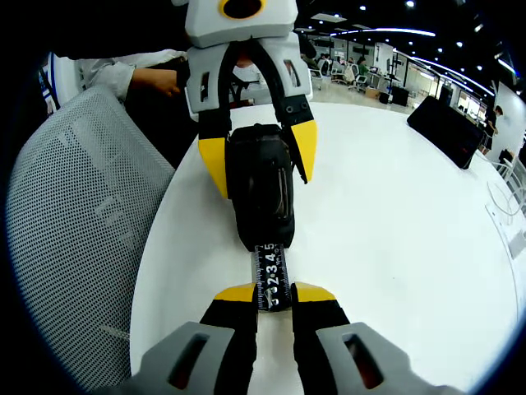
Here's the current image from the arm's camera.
**Question:** What's the minimum gripper opening that fits around the black tape measure located at 271,267?
**Answer:** 2.2 cm

